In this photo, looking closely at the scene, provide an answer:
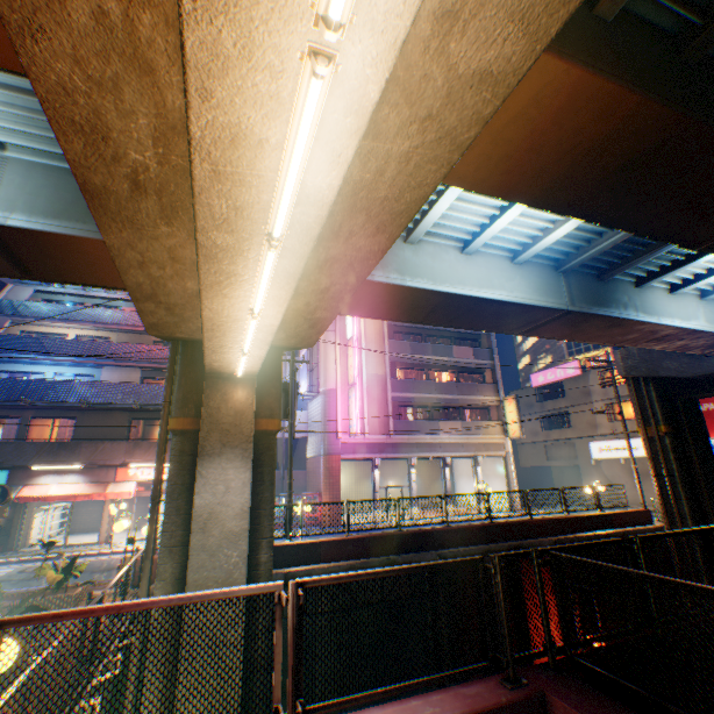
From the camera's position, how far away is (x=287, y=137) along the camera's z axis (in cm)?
336

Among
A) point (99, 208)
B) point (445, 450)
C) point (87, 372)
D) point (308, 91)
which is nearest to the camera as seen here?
point (308, 91)

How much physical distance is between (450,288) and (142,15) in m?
8.12

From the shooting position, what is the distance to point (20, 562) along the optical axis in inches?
681

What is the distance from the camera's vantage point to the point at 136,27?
3.04 m

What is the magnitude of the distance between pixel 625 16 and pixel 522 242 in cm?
543

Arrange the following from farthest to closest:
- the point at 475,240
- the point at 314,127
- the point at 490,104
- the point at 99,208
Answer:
the point at 475,240 → the point at 99,208 → the point at 490,104 → the point at 314,127

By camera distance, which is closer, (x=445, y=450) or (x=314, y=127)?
(x=314, y=127)

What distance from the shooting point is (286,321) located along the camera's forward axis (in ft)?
30.1

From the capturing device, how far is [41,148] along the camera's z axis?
6847 millimetres

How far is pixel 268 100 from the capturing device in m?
3.04

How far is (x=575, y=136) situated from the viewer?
5.23 metres

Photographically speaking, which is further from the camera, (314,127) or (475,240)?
(475,240)

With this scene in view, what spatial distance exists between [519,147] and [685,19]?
2.99 metres

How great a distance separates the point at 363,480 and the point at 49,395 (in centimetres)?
2344

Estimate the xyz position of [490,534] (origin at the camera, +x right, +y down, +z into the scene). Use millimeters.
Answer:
(5778, 7700, 16248)

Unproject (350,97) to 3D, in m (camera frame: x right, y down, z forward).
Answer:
(-0.05, -2.13, 3.04)

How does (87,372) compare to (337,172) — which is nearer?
(337,172)

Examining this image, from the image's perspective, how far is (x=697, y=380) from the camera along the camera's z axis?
18019 mm

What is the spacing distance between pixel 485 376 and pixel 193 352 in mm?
27440

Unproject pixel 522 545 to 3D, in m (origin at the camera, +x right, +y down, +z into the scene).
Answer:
(7.17, 8.18, 16.21)

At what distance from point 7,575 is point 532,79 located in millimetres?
23128

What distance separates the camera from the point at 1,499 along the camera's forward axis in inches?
393
